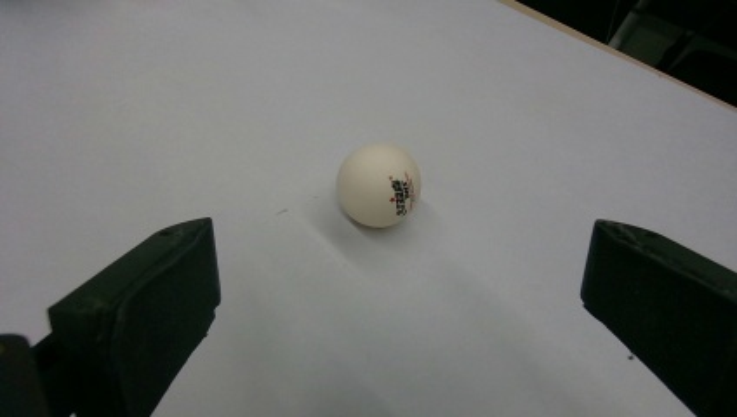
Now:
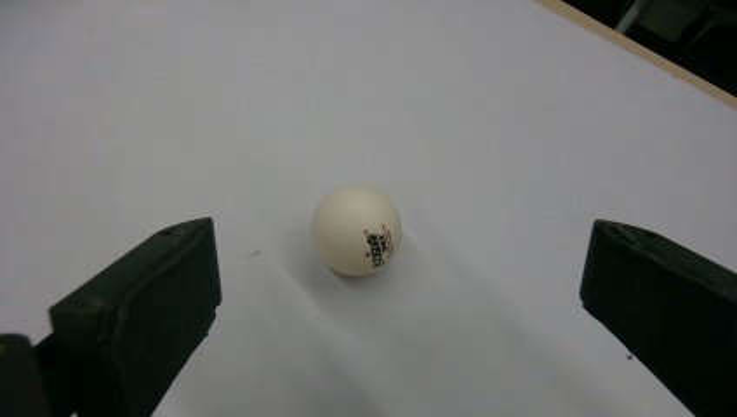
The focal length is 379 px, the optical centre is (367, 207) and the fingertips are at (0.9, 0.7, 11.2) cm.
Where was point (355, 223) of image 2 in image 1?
[379, 175]
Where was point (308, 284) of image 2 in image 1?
[333, 237]
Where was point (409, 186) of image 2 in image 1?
[422, 160]
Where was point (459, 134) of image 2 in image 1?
[465, 119]
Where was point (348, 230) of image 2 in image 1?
[371, 183]
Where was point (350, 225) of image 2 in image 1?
[373, 178]
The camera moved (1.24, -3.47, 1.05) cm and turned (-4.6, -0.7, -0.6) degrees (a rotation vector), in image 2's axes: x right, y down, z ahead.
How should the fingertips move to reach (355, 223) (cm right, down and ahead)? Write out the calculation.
In image 1: (379, 175)
Lens distortion: small
Without the rotation = (379, 175) rotated by (4.6, 0.7, 0.6) degrees = (384, 144)
Shift in y = 144 - 223 = -79 px
Pixels from centre = 144 - 207 = -63 px
Depth = (focal length * move down - pixels from centre * move ahead) / shift = (379 * (-3.47) - (-63) * 1.05) / (-79) = (-1315.13 - (-66.15)) / (-79) = -1248.98 / (-79) = 15.8 cm
Right of the camera = (x - centre x) * depth / focal length = (355 - 367) * 15.8 / 379 = -0.5 cm
Down from the camera = (y - centre y) * depth / focal length = (223 - 207) * 15.8 / 379 = 0.7 cm
From the fingertips = (right, down, depth) - fingertips = (-0.5, 0.7, 15.8) - (0.9, 0.7, 11.2) = (-1.4, 0.0, 4.6) cm
Between the fingers? no
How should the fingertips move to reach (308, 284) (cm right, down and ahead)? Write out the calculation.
In image 1: (333, 237)
Lens distortion: small
Without the rotation = (333, 237) rotated by (4.6, 0.7, 0.6) degrees = (338, 206)
Shift in y = 206 - 284 = -78 px
Pixels from centre = 206 - 207 = -1 px
Depth = (focal length * move down - pixels from centre * move ahead) / shift = (379 * (-3.47) - (-1) * 1.05) / (-78) = (-1315.13 - (-1.05)) / (-78) = -1314.08 / (-78) = 16.8 cm
Right of the camera = (x - centre x) * depth / focal length = (308 - 367) * 16.8 / 379 = -2.6 cm
Down from the camera = (y - centre y) * depth / focal length = (284 - 207) * 16.8 / 379 = 3.4 cm
From the fingertips = (right, down, depth) - fingertips = (-2.6, 3.4, 16.8) - (0.9, 0.7, 11.2) = (-3.5, 2.7, 5.6) cm
Between the fingers? no
